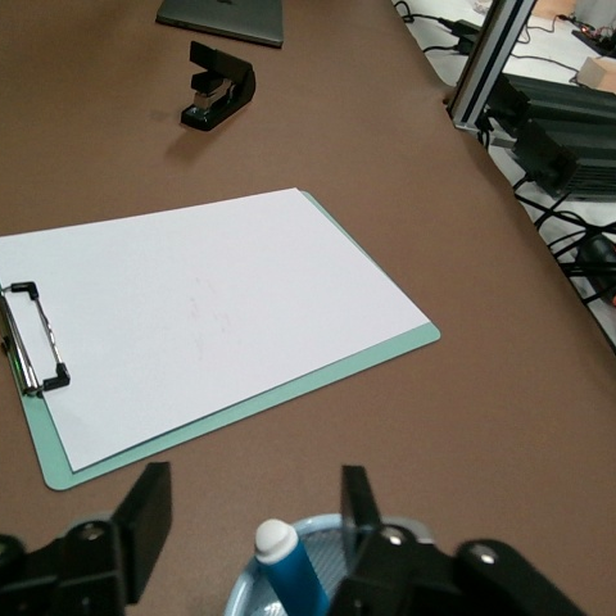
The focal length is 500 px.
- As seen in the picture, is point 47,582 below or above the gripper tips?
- below
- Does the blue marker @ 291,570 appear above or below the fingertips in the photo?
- below
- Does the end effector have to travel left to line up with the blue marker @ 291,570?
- no
